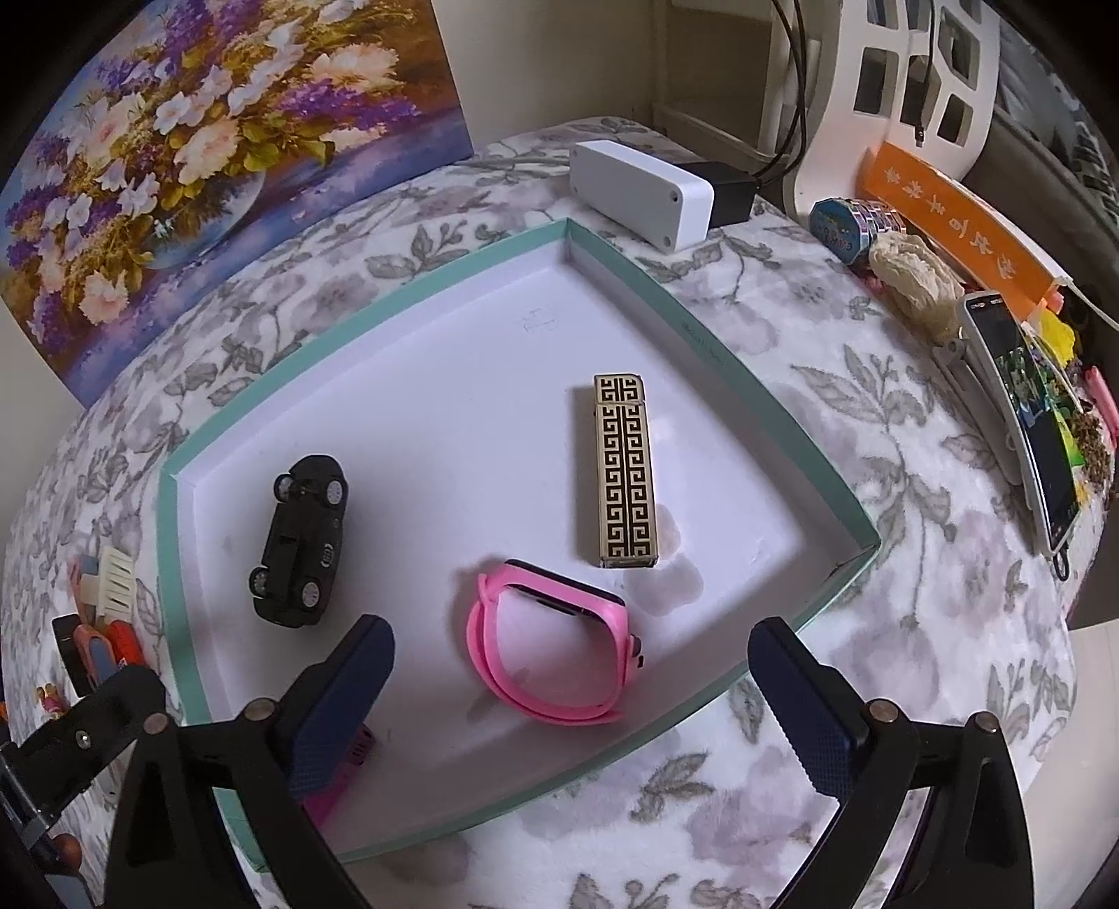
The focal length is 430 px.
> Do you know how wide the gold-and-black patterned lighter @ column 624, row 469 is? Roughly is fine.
0.02 m, roughly.
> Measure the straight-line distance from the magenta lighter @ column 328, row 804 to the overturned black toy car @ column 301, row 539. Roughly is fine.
About 0.12 m.
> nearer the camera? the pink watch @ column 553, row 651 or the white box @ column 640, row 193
The pink watch is closest.
